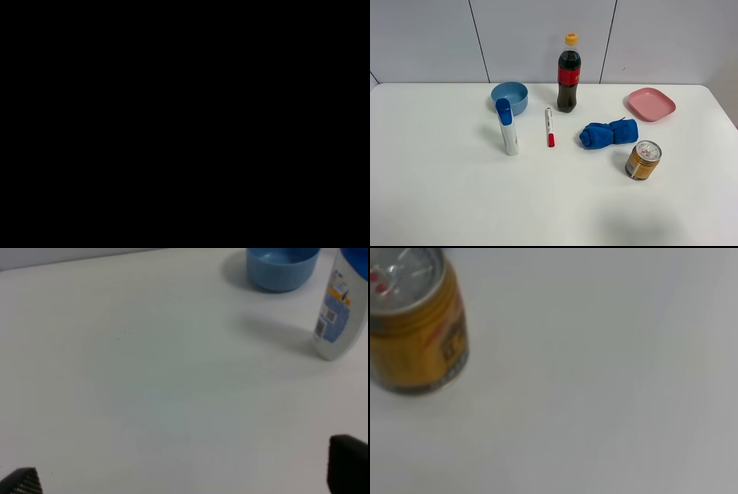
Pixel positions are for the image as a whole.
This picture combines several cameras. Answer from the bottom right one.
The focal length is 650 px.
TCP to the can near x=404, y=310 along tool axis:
8.6 inches
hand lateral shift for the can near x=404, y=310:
3.1 inches left
